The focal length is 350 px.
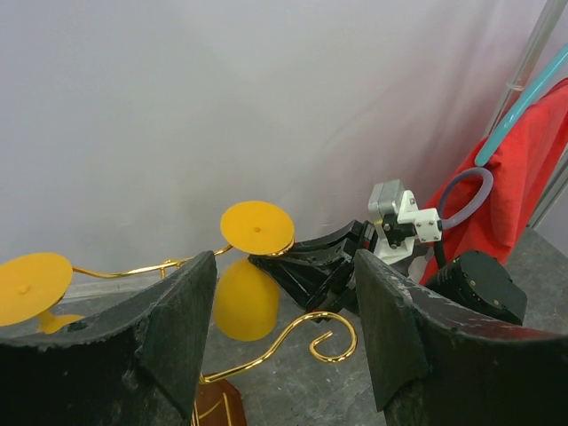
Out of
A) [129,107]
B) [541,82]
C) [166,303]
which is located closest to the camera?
[166,303]

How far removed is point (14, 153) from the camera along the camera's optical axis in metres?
0.42

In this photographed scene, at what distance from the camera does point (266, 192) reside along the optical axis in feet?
1.79

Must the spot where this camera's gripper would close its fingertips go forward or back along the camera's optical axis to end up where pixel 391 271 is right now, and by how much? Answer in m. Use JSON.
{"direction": "back", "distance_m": 0.034}

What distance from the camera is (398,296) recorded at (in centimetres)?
9.2

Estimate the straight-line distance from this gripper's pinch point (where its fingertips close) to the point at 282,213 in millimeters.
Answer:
226

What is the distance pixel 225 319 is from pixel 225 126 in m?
0.25

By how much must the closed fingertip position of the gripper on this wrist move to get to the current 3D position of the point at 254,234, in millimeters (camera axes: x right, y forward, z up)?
(-33, 199, -3)

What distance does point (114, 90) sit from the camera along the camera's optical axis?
0.40m

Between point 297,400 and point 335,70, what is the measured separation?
1.475 feet

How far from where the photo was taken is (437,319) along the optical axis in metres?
0.08

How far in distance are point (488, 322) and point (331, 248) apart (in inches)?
9.81

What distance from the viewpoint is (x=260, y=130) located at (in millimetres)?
478

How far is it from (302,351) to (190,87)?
1.341 ft

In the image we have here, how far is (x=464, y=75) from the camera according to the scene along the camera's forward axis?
519 mm

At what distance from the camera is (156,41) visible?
377 mm

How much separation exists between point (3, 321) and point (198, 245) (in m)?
0.33

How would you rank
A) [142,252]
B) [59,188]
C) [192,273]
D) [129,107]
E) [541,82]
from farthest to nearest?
[142,252] → [59,188] → [129,107] → [541,82] → [192,273]

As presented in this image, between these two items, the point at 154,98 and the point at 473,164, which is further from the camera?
the point at 154,98

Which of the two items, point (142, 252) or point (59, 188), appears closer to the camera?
point (59, 188)

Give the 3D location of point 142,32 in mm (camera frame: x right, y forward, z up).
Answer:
(-158, 368, 193)

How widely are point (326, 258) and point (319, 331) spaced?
0.29 meters

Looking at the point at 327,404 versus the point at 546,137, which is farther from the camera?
the point at 327,404

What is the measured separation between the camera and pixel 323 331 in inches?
22.16

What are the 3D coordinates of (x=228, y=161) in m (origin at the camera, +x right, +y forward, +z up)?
(-0.087, 0.495, 0.072)

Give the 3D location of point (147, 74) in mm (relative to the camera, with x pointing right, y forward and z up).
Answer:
(-164, 397, 159)

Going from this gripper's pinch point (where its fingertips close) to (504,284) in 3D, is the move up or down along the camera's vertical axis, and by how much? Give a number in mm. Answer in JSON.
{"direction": "down", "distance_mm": 40}
